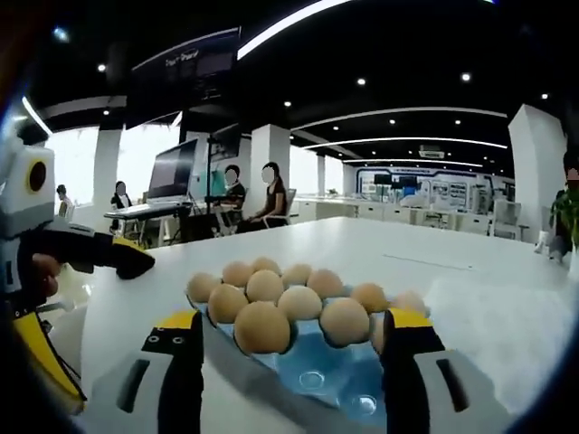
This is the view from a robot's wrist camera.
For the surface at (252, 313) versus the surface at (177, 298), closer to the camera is the surface at (252, 313).
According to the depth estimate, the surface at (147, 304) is 19.5cm from the camera.
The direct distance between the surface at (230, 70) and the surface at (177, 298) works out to 74.7cm.
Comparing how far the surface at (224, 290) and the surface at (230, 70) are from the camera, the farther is the surface at (230, 70).
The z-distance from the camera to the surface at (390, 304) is 15.9cm.
